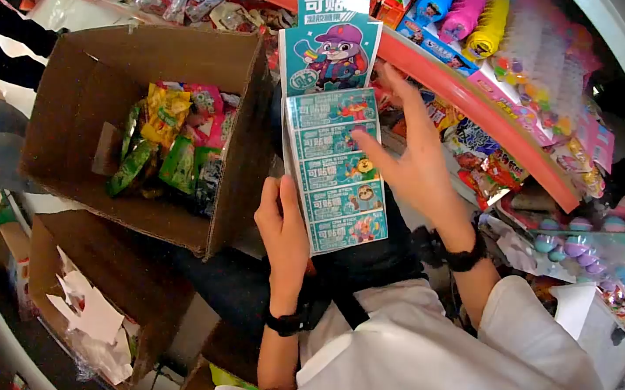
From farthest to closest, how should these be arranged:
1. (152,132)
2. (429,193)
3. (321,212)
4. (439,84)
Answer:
(152,132) → (439,84) → (321,212) → (429,193)

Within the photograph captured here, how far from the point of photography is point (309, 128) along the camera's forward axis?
31.3 centimetres

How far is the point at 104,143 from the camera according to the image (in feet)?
2.137

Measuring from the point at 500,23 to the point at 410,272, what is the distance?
438 millimetres

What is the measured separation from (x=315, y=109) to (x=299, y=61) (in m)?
0.065

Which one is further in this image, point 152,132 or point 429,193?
point 152,132

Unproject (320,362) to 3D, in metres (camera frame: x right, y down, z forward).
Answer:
(0.008, 0.230, 0.316)

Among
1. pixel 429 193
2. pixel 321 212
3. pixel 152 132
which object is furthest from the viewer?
pixel 152 132

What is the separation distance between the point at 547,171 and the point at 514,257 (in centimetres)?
65.0

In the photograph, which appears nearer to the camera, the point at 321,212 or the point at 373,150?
the point at 373,150

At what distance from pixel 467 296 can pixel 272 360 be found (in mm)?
287

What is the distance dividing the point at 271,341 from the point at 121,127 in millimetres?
793

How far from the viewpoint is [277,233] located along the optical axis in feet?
0.985

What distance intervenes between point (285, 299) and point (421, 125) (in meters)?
0.248

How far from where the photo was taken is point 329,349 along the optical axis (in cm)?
32.6

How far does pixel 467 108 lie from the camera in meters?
0.401

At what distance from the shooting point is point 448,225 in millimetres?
261

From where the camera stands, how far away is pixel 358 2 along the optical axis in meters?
0.205

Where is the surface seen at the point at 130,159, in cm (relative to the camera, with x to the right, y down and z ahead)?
(-55.8, -9.7, 68.2)

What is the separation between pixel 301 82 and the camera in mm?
284

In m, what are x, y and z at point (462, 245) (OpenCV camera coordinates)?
(0.169, 0.059, 0.268)

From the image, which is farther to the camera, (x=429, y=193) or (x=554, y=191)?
(x=554, y=191)

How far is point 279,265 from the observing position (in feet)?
1.005
